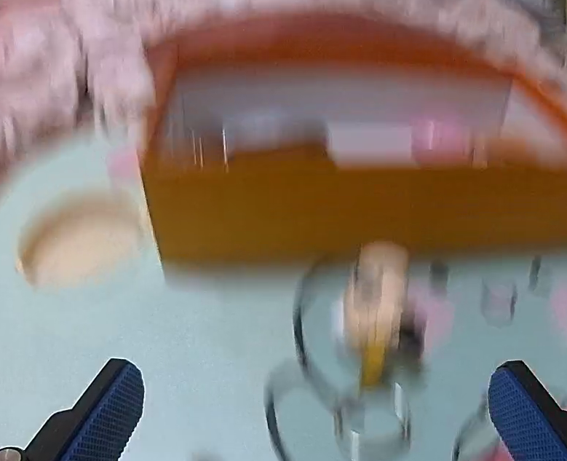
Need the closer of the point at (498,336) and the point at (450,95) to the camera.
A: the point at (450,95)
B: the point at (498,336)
B
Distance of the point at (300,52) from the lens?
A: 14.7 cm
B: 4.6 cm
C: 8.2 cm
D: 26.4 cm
D
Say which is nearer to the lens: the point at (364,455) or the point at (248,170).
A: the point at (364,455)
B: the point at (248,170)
A
